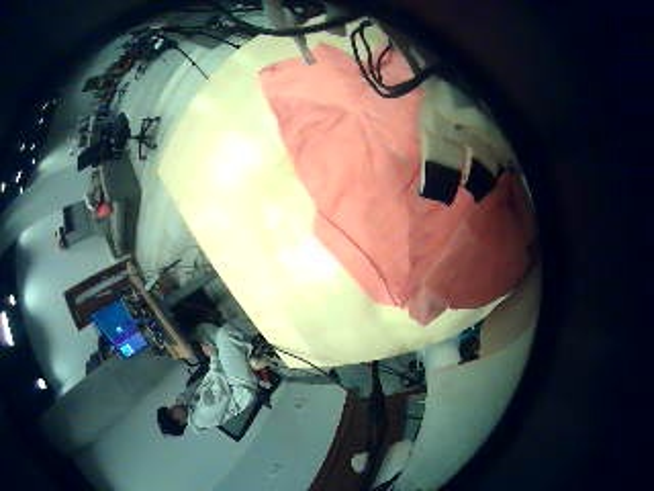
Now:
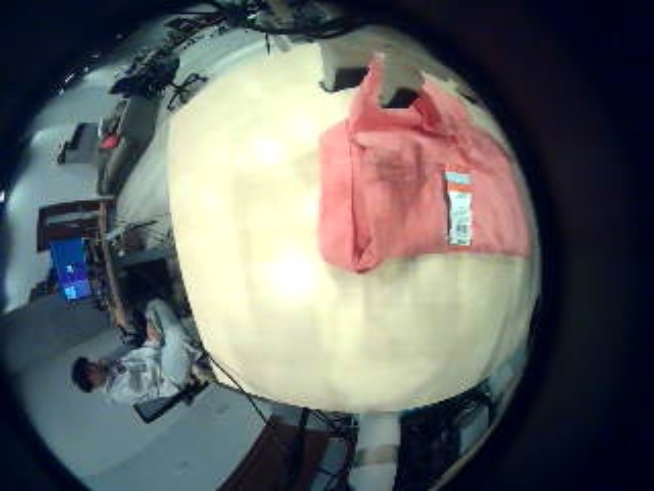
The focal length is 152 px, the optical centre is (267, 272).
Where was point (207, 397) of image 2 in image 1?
[283, 395]
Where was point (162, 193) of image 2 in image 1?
[175, 232]
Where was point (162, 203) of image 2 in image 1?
[179, 241]
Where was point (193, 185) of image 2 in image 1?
[207, 213]
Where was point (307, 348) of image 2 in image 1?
[352, 302]
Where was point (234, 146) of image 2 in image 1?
[225, 170]
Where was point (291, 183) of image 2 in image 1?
[283, 179]
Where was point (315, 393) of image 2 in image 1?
[376, 342]
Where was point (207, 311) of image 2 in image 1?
[260, 307]
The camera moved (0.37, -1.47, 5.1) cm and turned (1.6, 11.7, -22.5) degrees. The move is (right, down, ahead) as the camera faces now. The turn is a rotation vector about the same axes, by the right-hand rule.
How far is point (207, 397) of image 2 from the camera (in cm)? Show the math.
Match in image 1: (283, 395)
Lens distortion: too large to triangulate
Depth by eye ≈ 143.6 cm
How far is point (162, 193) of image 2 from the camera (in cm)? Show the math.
Match in image 1: (175, 232)
Lens distortion: too large to triangulate
Depth by eye ≈ 152.4 cm
